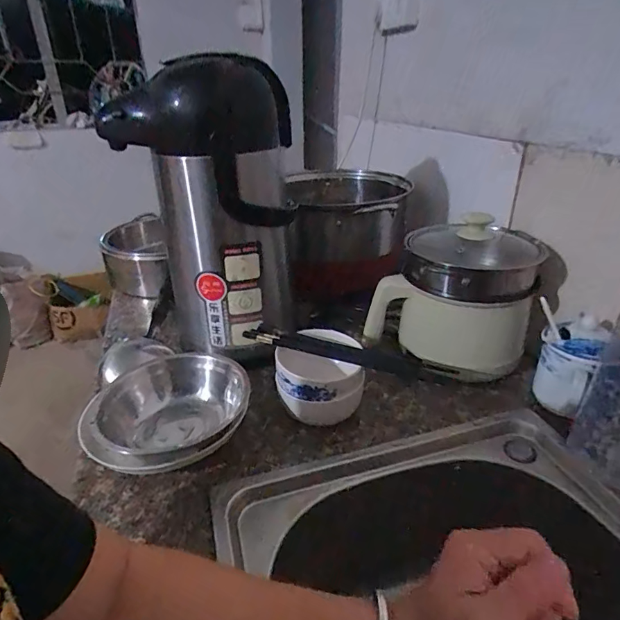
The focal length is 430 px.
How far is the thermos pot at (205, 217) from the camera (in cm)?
57.4
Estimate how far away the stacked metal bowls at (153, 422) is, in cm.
49.1
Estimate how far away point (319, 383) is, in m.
0.47
